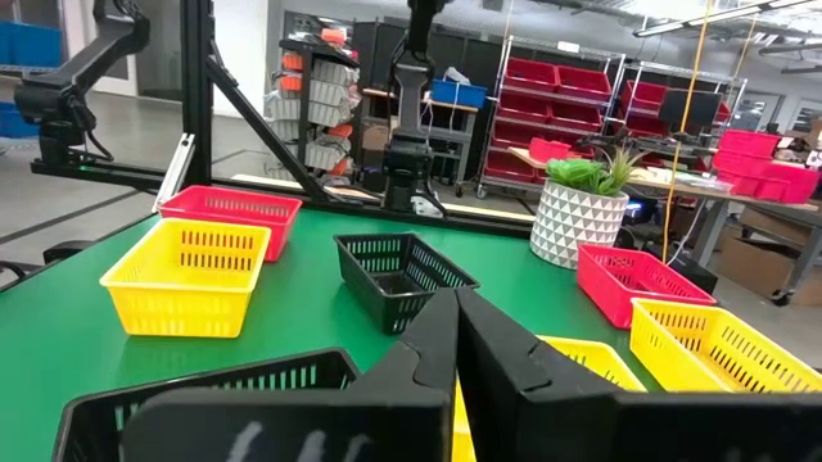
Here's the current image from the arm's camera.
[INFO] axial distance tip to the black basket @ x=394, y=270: 38.5 centimetres.
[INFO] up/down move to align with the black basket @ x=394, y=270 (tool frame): Down by 17.4 centimetres.
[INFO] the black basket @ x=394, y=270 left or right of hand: Left.
